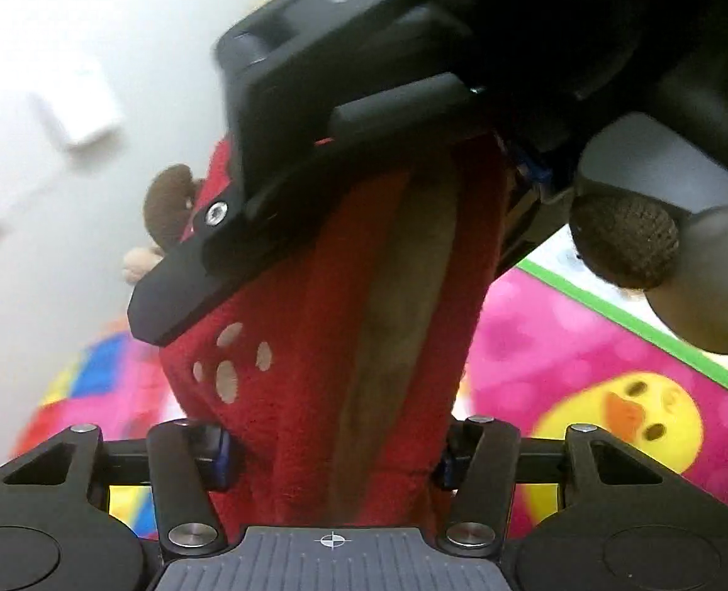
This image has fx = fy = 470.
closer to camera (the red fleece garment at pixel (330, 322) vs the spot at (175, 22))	The red fleece garment at pixel (330, 322)
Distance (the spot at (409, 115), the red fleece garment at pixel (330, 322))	0.042m
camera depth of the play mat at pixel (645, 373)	0.260m
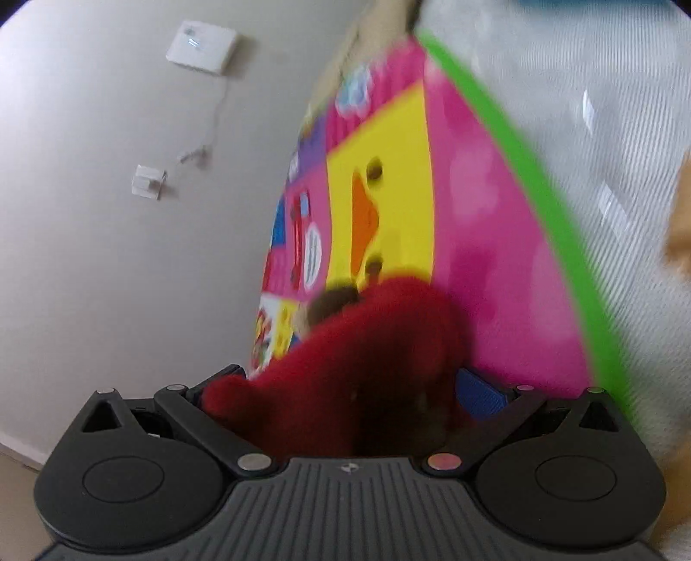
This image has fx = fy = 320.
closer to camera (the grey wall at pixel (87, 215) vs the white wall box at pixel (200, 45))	The white wall box
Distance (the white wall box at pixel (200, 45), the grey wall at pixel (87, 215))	0.621m
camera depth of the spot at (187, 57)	0.626m
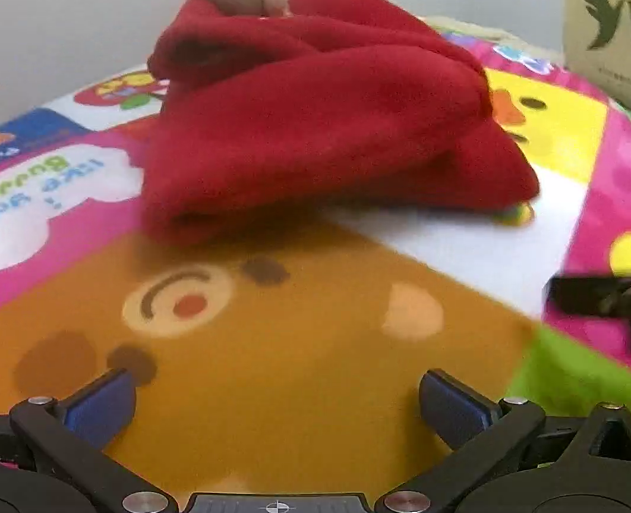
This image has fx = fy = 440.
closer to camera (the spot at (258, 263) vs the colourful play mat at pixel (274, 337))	The colourful play mat at pixel (274, 337)
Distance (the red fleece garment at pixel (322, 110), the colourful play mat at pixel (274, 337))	0.104m
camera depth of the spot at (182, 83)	0.249m
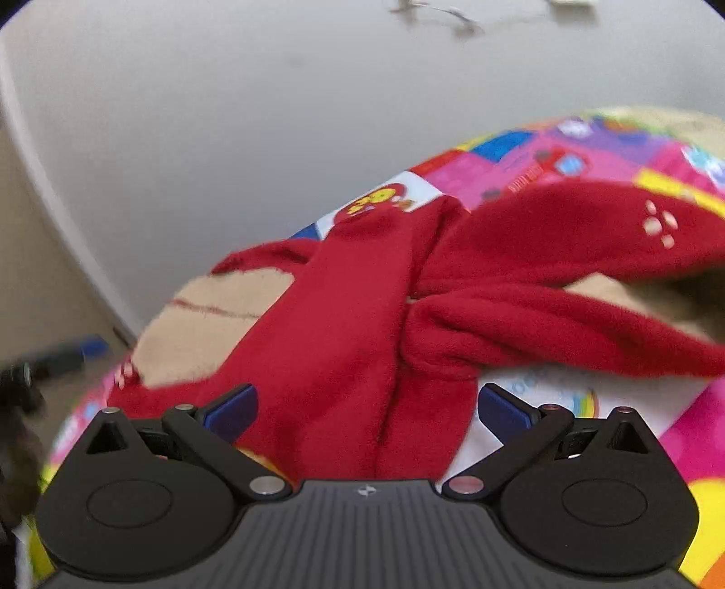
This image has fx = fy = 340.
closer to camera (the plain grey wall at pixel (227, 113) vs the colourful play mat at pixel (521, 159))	The colourful play mat
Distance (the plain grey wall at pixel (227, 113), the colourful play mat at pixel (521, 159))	0.792m
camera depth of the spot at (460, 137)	0.759m
